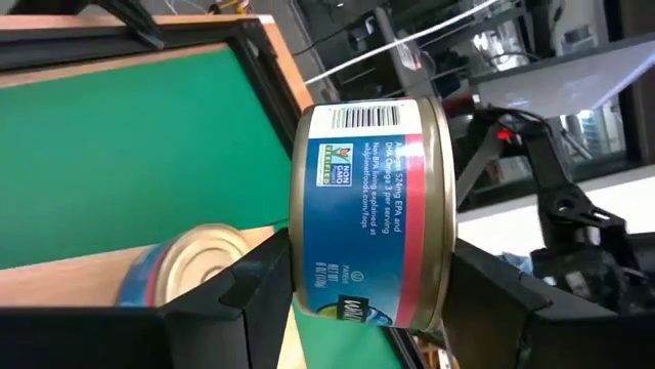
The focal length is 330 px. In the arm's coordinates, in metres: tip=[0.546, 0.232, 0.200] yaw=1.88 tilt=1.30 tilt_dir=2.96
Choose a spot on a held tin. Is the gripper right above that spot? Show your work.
Held tin: at (370, 210)
Going straight down, the gripper lands at: (52, 329)
Offset right in the picture ≈ -0.022 m, after correcting for the viewing angle (in raw pixels, the point is right of the landing spot)
Offset up in the picture ≈ -0.003 m
Picture right, in the arm's axes = (cos(yaw), sin(yaw)) = (cos(1.88), sin(1.88)) = (-0.304, 0.953)
Picture up, in the arm's axes = (-sin(yaw), cos(yaw)) = (-0.953, -0.304)
Move = offset right × picture right + offset up × picture up = -0.022 × (-0.304, 0.953) + (-0.003) × (-0.953, -0.304) = (0.010, -0.020) m
Goal = tip + move = (0.546, 0.232) + (0.010, -0.020) = (0.556, 0.212) m
Distance to move = √(0.010² + (-0.020)²) = 0.022 m
Lined up (within 0.02 m)? 0.022 ≥ 0.02, so no
